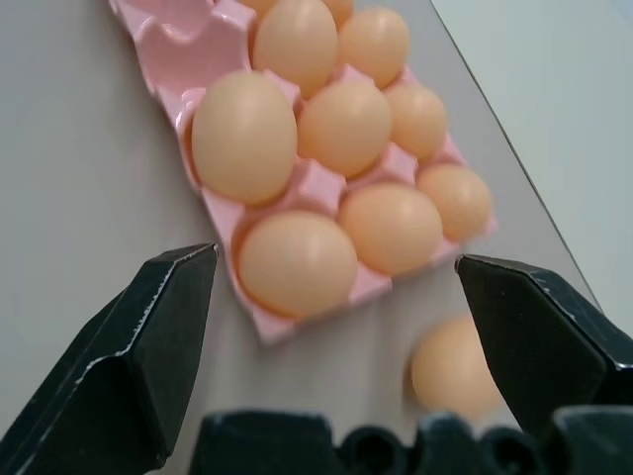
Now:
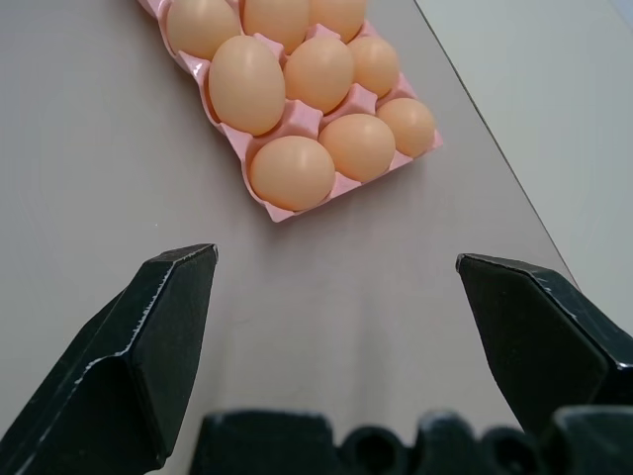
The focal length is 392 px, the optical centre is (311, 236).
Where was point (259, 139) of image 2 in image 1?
[255, 211]
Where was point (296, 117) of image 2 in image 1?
[309, 183]
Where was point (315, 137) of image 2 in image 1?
[332, 212]
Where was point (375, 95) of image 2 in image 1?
[415, 159]
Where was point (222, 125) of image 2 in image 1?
[203, 190]
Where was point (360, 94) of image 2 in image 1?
[396, 156]
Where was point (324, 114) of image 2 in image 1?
[348, 179]
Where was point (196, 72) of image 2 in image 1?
[177, 116]
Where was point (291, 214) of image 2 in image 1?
[288, 329]
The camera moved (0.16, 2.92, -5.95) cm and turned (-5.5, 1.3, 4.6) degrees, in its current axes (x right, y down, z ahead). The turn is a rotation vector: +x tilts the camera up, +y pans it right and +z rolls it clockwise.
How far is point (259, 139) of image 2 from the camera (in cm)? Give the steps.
In image 1: (255, 211)
Lens distortion: small
With the camera's turn undone = (255, 211) rotated by (5.5, -1.3, -4.6) degrees = (242, 178)
Disparity in y = 178 - 139 = 39 px
Pixels from centre = 178 - 236 = -58 px
Depth = (focal length · move down - pixels from centre · move ahead) / disparity = (392 · 2.92 - (-58) · (-5.95)) / 39 = (1144.64 - 345.1) / 39 = 799.54 / 39 = 20.5 cm
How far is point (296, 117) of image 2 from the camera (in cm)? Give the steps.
In image 1: (309, 183)
Lens distortion: small
With the camera's turn undone = (309, 183) rotated by (5.5, -1.3, -4.6) degrees = (294, 145)
Disparity in y = 145 - 117 = 28 px
Pixels from centre = 145 - 236 = -91 px
Depth = (focal length · move down - pixels from centre · move ahead) / disparity = (392 · 2.92 - (-91) · (-5.95)) / 28 = (1144.64 - 541.45) / 28 = 603.19 / 28 = 21.5 cm
